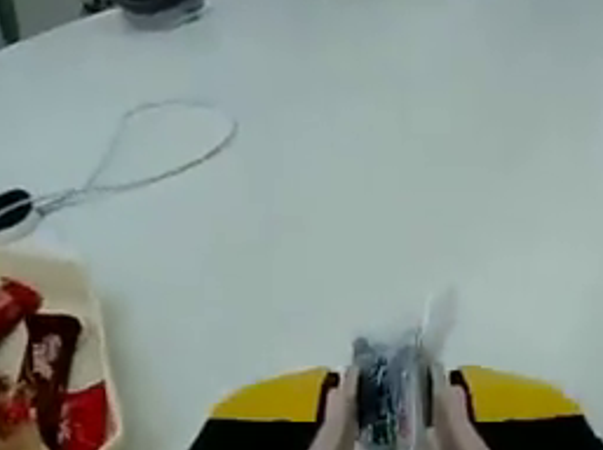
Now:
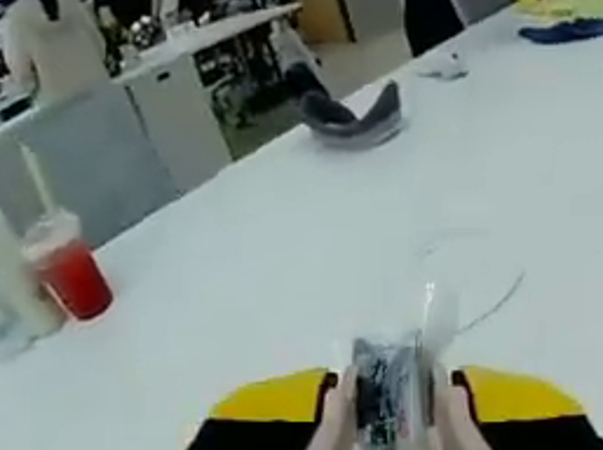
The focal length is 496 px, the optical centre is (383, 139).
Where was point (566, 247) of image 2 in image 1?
[284, 129]
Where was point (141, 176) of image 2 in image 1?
out of view
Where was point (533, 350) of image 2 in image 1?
[197, 212]
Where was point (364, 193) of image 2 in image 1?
[135, 62]
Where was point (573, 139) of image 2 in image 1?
[354, 46]
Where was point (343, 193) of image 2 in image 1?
[118, 60]
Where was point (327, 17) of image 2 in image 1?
out of view
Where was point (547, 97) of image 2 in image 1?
[355, 11]
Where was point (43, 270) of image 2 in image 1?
out of view
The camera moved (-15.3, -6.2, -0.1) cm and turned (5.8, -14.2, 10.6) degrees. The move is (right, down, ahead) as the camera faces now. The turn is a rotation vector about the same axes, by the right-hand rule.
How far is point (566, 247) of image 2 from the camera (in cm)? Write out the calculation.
In image 1: (284, 129)
Lens distortion: too large to triangulate
Estimated depth ≈ 45.2 cm
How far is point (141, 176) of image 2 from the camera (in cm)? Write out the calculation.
In image 1: out of view, so can't triangulate
Estimated depth ≈ 121.0 cm
